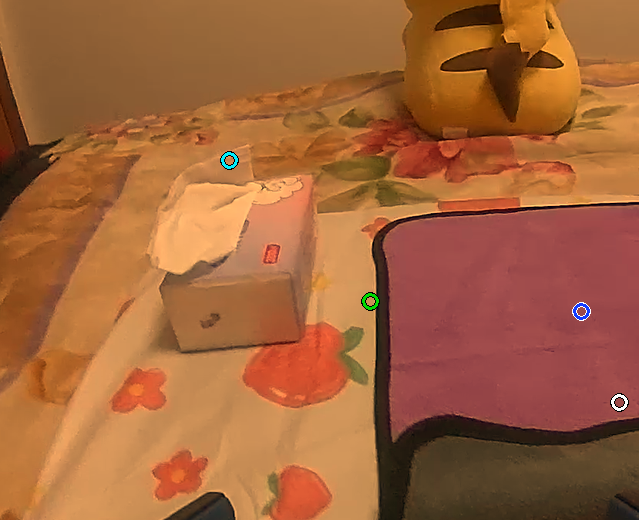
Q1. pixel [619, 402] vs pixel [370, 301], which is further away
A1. pixel [370, 301]

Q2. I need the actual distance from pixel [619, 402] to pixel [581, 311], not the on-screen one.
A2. 0.087 m

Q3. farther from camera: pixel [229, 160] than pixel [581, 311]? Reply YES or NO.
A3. YES

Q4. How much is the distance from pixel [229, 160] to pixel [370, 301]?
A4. 0.160 m

